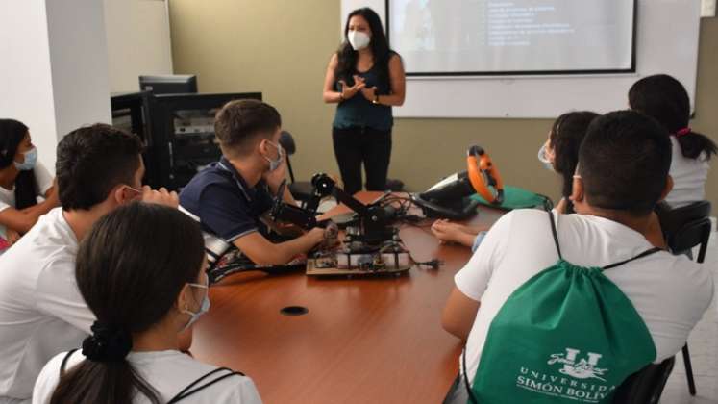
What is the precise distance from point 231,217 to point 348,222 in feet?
1.69

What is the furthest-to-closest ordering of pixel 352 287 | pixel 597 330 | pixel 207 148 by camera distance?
pixel 207 148 → pixel 352 287 → pixel 597 330

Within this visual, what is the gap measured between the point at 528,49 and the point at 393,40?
101 centimetres

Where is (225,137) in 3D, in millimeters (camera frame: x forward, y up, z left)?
(2391, 211, 434)

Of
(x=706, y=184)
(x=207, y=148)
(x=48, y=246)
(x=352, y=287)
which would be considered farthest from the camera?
(x=706, y=184)

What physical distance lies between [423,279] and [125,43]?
4.31 metres

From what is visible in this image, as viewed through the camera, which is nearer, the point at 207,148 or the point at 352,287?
the point at 352,287

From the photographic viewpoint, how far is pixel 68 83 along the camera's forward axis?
132 inches

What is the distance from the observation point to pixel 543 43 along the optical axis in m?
5.18

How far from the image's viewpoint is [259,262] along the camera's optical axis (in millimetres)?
2188

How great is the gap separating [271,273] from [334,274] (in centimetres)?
21

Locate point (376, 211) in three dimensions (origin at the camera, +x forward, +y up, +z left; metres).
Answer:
(2.31, -0.03, -0.05)

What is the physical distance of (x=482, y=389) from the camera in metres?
1.40

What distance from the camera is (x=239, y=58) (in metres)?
6.05

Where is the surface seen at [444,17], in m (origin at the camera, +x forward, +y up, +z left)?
(5.39, 1.35, -0.63)

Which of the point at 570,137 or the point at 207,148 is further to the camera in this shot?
the point at 207,148

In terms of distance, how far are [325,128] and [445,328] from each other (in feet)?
14.5

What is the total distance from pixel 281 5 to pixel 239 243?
4.05m

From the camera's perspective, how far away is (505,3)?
17.0 feet

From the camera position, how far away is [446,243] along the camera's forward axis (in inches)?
97.9

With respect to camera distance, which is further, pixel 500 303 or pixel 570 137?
pixel 570 137

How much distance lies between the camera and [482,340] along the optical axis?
4.74 ft

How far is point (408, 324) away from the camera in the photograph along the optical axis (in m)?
1.76
